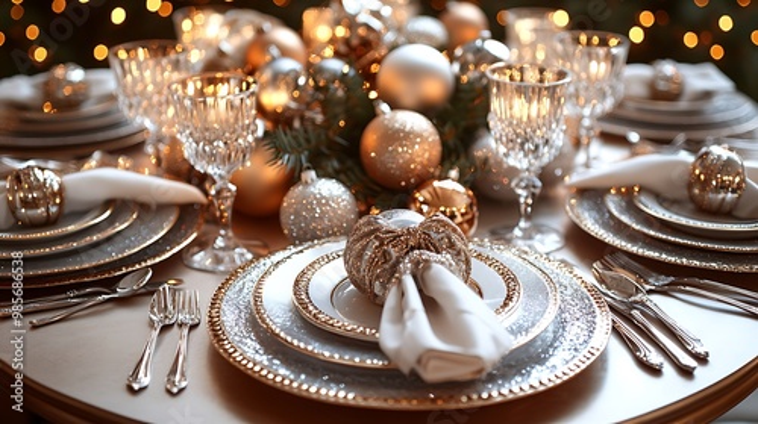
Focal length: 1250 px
Query: is the silver charger plate near (396, 386) nearer to camera compared to the crystal wine glass near (217, 153)
A. Yes B. No
Result: A
Query: What depth does the camera see the gold glitter ornament near (396, 246) at?
A. 105.6 cm B. 53.0 cm
Result: A
Query: Which is closer to the camera if you compare the spot at (484, 193) and the folded white napkin near (440, 327)?
A. the spot at (484, 193) B. the folded white napkin near (440, 327)
Result: B
Query: Guess how far the spot at (664, 246) is from the lens.
A. 66.3 cm B. 19.3 cm C. 35.8 cm D. 122.7 cm
Result: D
Query: Find the distance between the spot at (549, 342) and the camera.
A. 25.2 cm B. 206.1 cm C. 102.4 cm D. 50.8 cm
Result: C
Query: Please determine how far apart the folded white napkin near (440, 327) and the gold glitter ornament near (396, 246) are.
A. 9.9 cm B. 5.9 cm
Result: A
Query: Depth of the spot at (564, 332) from the viewer?
A. 72.1 cm B. 104.2 cm C. 49.9 cm
Result: B
